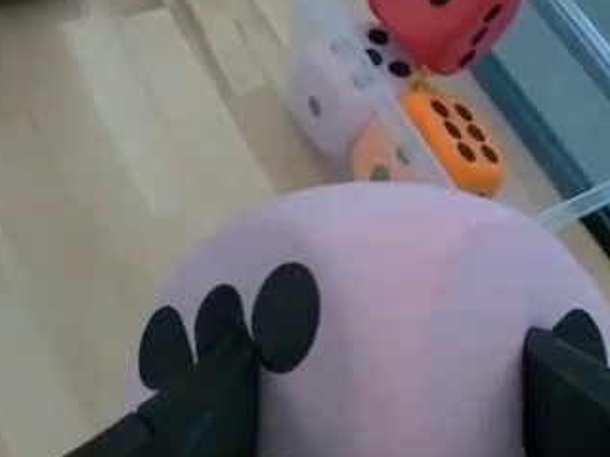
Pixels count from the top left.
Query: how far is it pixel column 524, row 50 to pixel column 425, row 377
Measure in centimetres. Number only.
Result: 48.1
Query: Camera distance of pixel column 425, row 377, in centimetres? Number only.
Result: 8.9
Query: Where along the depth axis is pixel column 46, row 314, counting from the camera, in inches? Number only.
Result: 16.1
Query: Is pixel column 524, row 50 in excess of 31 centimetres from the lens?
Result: yes
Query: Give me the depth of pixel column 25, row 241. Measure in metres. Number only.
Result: 0.429
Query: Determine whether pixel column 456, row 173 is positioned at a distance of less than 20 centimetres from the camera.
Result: no
